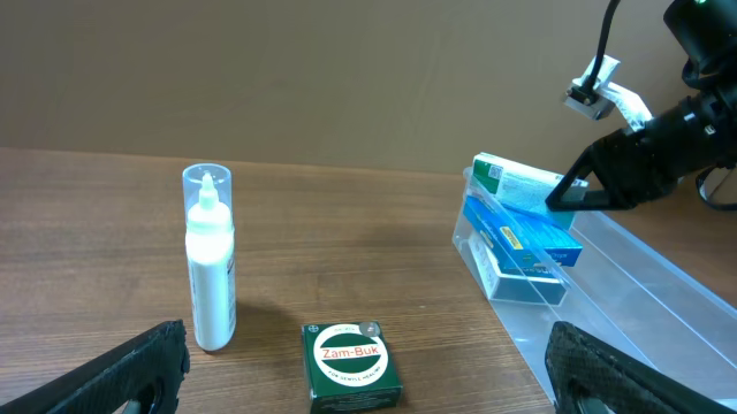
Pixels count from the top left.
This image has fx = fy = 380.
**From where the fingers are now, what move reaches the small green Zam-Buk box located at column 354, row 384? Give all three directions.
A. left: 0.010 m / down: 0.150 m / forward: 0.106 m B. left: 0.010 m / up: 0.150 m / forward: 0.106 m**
A

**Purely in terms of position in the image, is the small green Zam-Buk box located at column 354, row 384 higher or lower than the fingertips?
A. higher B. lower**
B

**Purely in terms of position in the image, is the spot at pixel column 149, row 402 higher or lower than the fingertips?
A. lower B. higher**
A

